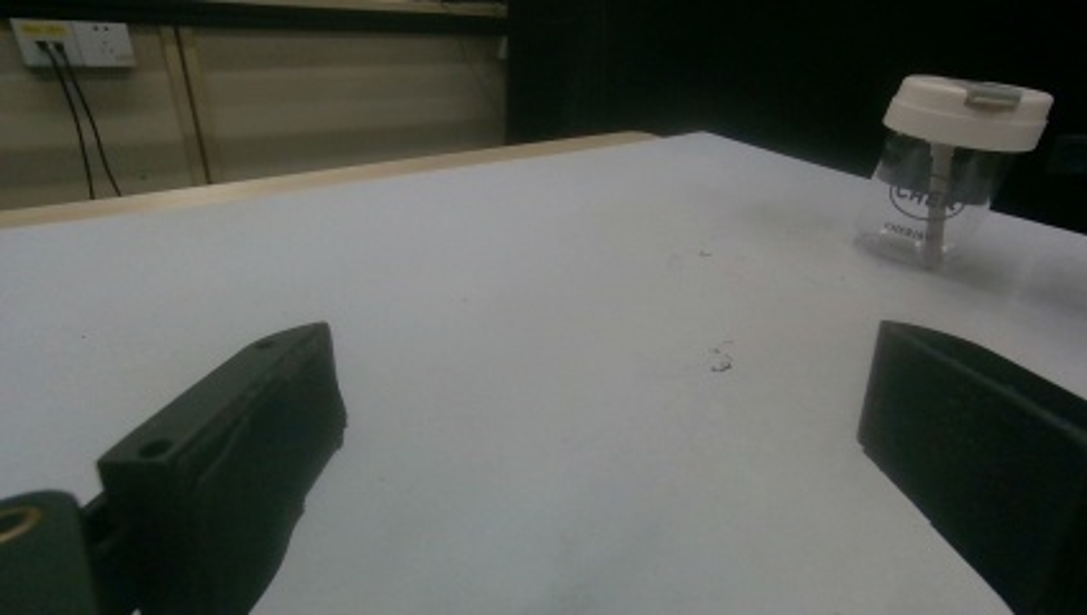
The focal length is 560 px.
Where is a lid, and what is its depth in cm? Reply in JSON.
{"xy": [957, 111], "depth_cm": 32.8}
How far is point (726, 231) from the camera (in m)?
0.412
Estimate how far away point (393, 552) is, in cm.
16.1
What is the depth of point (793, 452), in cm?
21.3
